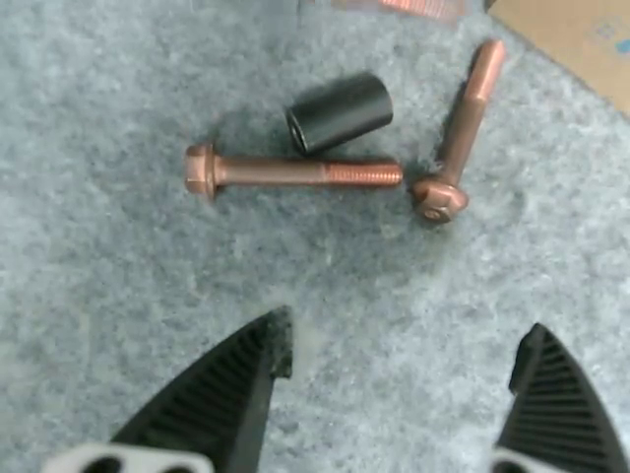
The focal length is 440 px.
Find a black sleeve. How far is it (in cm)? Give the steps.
Pixel: (340, 110)
Endpoints: (289, 131), (388, 92)
Apparent span = sqrt((388 - 289)**2 + (131 - 92)**2) = 106 px
True span ~ 3.7 cm
Distance from the camera = focal length * true span / apparent span = 440 * 3.7 / 106 = 15.4 cm
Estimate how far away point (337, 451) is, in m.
0.149
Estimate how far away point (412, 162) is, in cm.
16.6
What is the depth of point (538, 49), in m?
0.178
